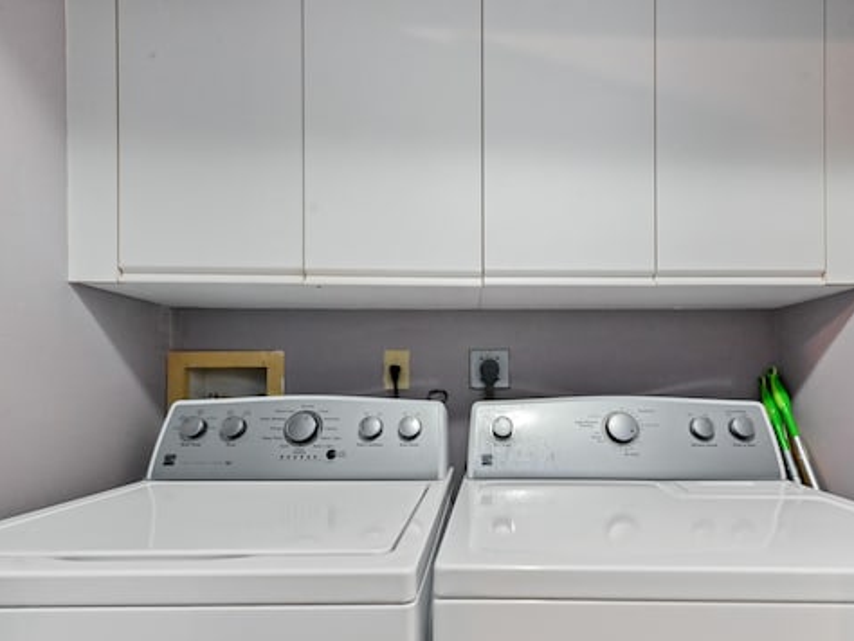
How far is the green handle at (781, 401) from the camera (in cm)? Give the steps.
Endpoints: (770, 368), (797, 436)
Real size ≈ 17.3 cm
Size in pixels = √((797 − 770)² + (436 − 368)²) = 73 px
Focal length ≈ 570 px
Depth = focal length × real size ÷ size in pixels = 570 × 17.3 ÷ 73 = 135.1 cm
